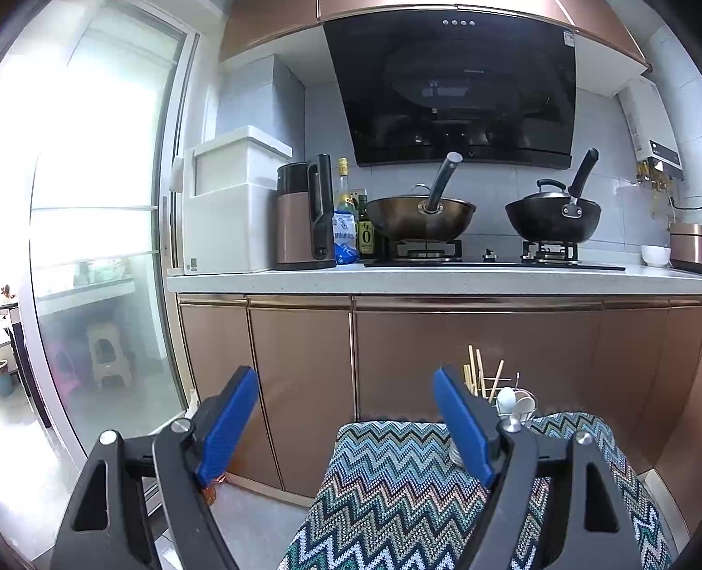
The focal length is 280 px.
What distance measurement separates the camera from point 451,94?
25.94 inches

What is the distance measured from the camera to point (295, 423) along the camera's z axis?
0.652 metres

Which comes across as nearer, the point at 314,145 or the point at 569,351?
the point at 569,351

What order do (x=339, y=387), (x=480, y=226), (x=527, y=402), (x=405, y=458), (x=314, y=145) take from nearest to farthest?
1. (x=527, y=402)
2. (x=405, y=458)
3. (x=339, y=387)
4. (x=480, y=226)
5. (x=314, y=145)

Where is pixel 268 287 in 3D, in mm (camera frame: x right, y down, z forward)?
(-183, 5, 601)

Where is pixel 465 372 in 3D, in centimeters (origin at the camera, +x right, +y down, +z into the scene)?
(20.0, 15.1, 44.0)

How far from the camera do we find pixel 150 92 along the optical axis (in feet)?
2.198

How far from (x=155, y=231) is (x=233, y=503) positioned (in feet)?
3.391

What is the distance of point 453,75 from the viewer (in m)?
0.628

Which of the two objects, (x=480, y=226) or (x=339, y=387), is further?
(x=480, y=226)

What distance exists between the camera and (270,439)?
689mm

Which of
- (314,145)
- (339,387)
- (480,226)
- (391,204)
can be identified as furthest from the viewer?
(314,145)

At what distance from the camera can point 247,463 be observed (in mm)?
743

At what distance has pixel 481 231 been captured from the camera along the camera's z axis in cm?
99.5

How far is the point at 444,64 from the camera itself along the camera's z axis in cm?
61.8

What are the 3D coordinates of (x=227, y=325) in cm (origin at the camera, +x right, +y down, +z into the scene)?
(-31.6, 10.3, 65.9)

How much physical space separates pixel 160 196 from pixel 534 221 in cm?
119.4

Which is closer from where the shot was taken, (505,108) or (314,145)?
(505,108)

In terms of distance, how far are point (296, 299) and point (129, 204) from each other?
2.361ft

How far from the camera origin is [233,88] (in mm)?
829

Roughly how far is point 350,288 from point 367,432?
1.019 feet

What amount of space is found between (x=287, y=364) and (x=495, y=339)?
1.519 ft

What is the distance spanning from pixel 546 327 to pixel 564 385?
165 millimetres
